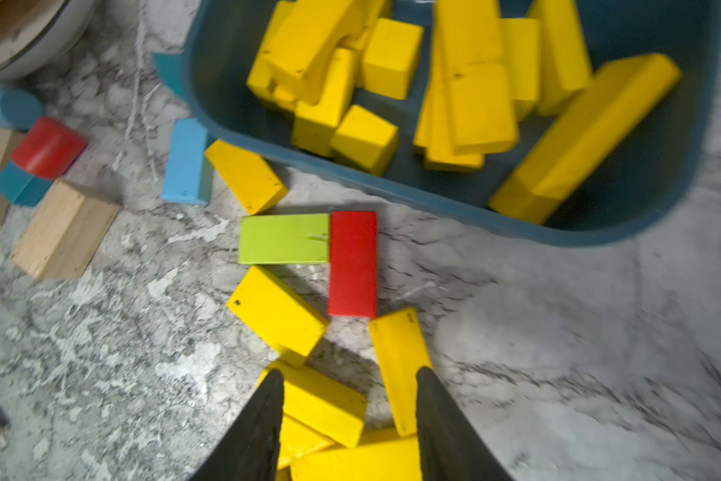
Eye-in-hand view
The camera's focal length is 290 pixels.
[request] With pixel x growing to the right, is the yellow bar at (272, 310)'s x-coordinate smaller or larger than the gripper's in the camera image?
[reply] smaller
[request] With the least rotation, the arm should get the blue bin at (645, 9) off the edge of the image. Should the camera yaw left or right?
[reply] left
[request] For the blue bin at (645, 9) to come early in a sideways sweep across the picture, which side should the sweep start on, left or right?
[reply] right
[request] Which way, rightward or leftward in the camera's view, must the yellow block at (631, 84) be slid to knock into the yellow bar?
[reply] leftward
